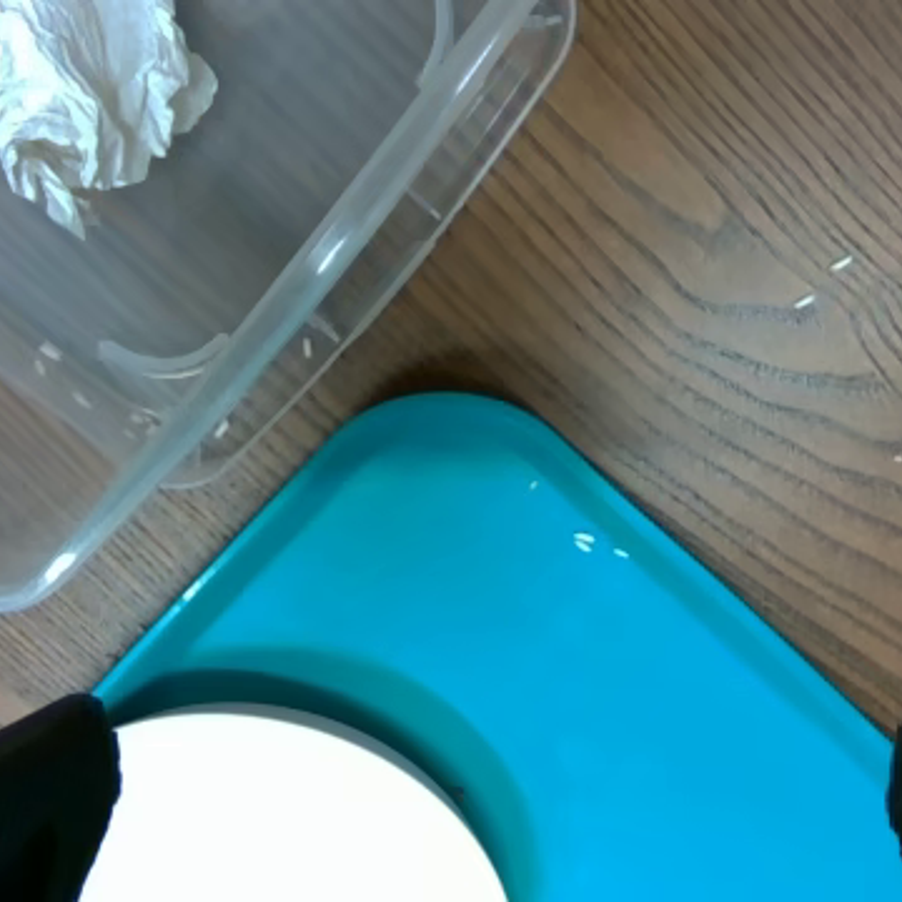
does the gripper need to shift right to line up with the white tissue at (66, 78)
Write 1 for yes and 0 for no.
0
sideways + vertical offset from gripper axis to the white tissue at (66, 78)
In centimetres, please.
left 10.1 cm and up 6.8 cm
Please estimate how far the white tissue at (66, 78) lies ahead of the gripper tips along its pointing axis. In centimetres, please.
roughly 13.4 cm
